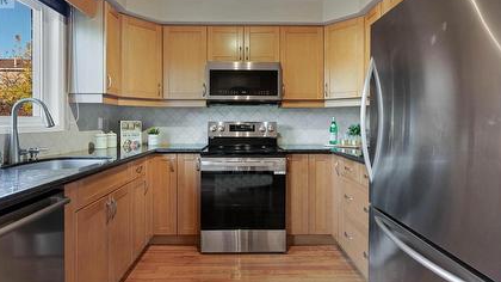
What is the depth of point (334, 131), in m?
3.307
